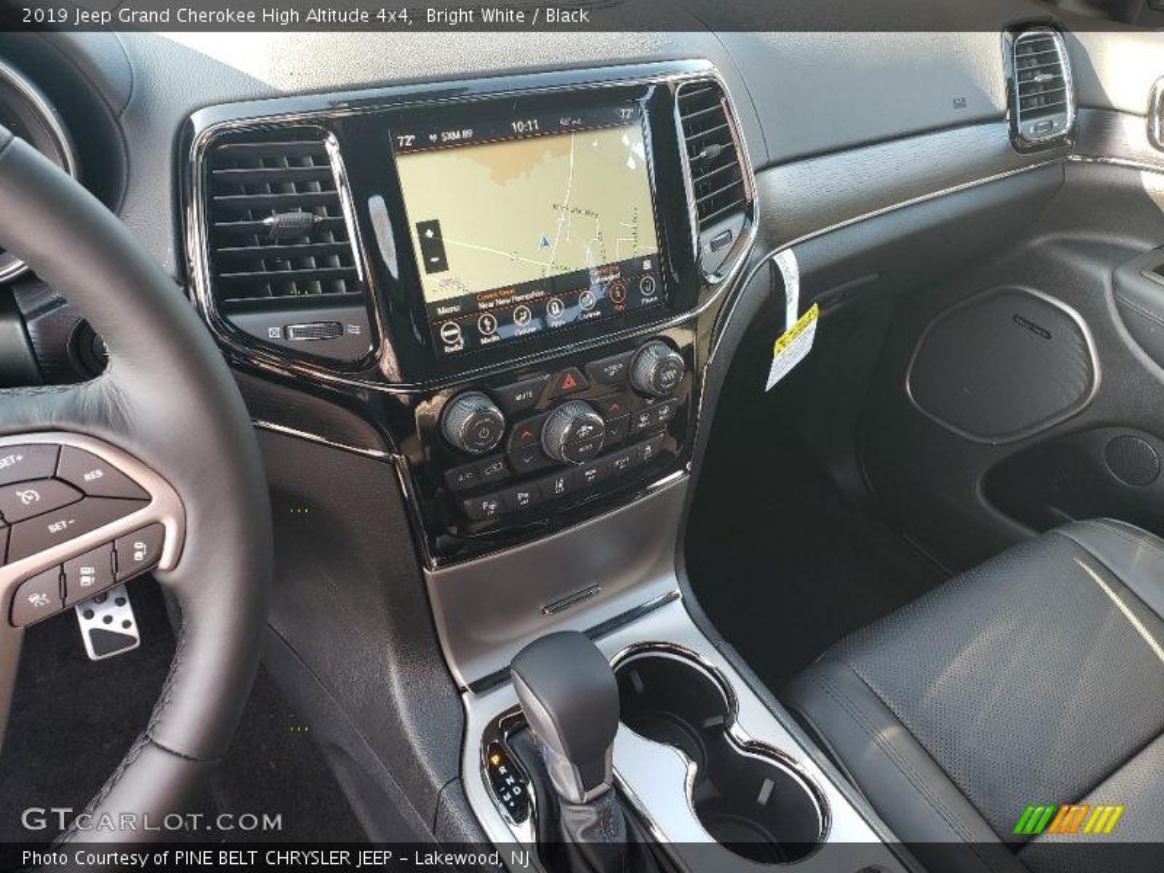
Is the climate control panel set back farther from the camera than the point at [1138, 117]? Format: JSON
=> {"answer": false}
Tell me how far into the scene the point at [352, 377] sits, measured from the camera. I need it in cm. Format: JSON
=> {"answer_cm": 99.5}
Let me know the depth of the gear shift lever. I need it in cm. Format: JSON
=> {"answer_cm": 97.3}
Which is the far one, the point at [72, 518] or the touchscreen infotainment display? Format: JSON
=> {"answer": "touchscreen infotainment display"}
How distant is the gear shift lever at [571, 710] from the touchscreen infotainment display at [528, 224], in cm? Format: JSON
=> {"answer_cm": 31.5}
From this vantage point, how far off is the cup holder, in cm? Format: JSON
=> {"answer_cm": 115.2}
